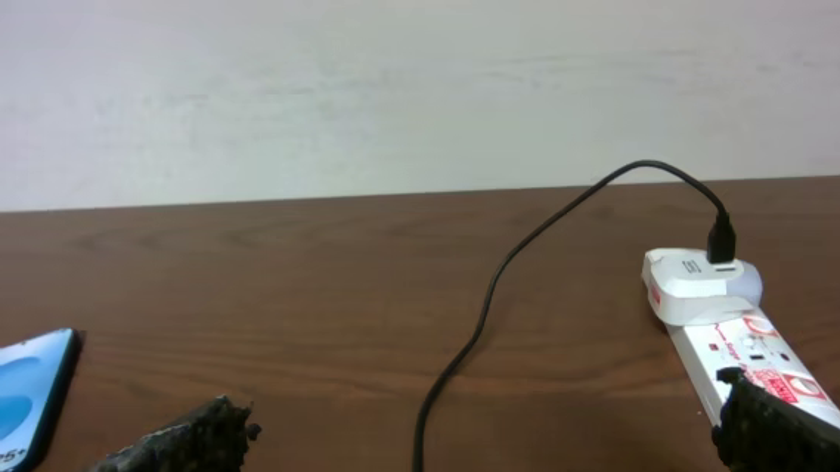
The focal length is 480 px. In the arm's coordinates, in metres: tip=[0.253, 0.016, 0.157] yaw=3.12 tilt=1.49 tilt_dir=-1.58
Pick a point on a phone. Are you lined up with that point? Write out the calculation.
Phone: pixel (37, 360)
Spot straight below the gripper: below the picture
Gap right in the picture ≈ -0.356 m
Gap up in the picture ≈ 0.221 m
Picture right, in the arm's axes = (cos(yaw), sin(yaw)) = (cos(3.12), sin(3.12)) = (-1.000, 0.022)
Picture up, in the arm's axes = (-sin(yaw), cos(yaw)) = (-0.022, -1.000)
Move = gap right × picture right + gap up × picture up = -0.356 × (-1.000, 0.022) + 0.221 × (-0.022, -1.000) = (0.351, -0.229) m
Goal = tip + move = (0.253, 0.016) + (0.351, -0.229) = (0.604, -0.213) m
Length of the move = √(0.351² + (-0.229)²) = 0.419 m
Lined up (within 0.02 m)? 0.419 ≥ 0.02, so no
